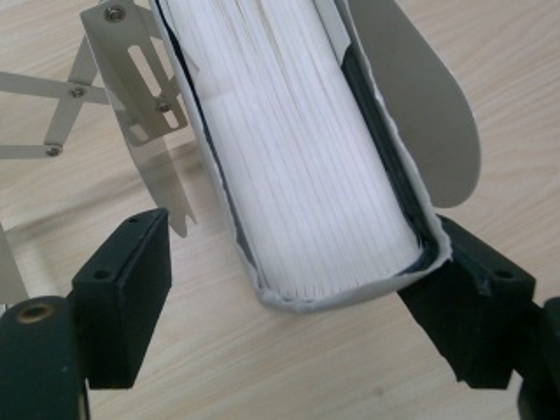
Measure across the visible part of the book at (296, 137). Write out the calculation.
Real size ~ 3.8 cm
Edge pixels: (210, 172), (364, 110)
Size in the image = sqrt((364 - 210)**2 + (172 - 110)**2) = 166 px
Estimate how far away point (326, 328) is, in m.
0.270
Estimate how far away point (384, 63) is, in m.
0.155
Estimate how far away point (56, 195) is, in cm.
30.0
